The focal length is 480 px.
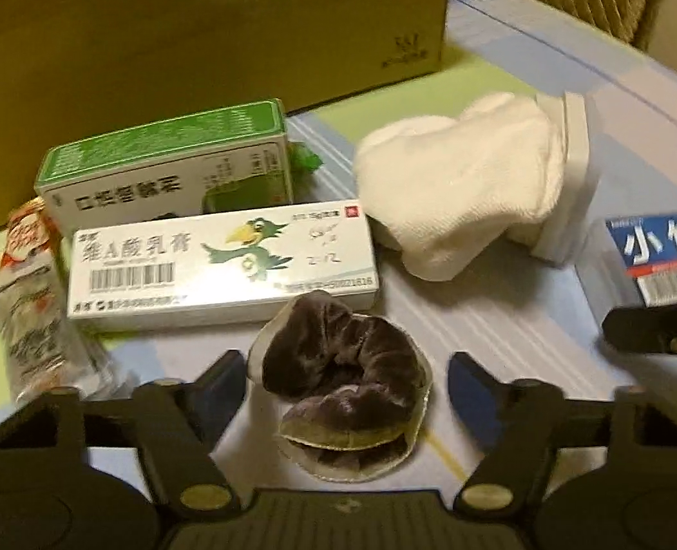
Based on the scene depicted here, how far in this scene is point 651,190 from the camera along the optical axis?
24.3 cm

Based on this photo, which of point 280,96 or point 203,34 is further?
point 280,96

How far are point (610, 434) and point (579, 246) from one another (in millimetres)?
168

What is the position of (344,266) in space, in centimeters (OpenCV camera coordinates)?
(0.2, -0.3, 18.0)

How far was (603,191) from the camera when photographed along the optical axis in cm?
24.3

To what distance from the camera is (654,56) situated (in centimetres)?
71.3

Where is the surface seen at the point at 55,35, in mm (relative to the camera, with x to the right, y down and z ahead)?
(-135, -111, 177)

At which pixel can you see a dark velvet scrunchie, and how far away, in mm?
(344,395), 135 mm

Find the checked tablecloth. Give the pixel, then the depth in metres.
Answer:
(650, 138), 0.274 metres

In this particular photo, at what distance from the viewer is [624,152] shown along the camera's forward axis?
0.867 ft

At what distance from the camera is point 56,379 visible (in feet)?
0.525

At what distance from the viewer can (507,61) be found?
333 mm

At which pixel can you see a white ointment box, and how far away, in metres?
[225,270], 0.180 metres

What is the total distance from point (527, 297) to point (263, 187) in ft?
0.419

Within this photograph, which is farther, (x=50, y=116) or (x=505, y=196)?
(x=50, y=116)

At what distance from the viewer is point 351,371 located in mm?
153

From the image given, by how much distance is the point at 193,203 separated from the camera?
20.5 cm

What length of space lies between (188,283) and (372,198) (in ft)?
0.253

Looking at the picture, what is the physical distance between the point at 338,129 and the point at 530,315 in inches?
6.26

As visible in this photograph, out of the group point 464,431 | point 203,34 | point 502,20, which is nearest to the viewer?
point 464,431
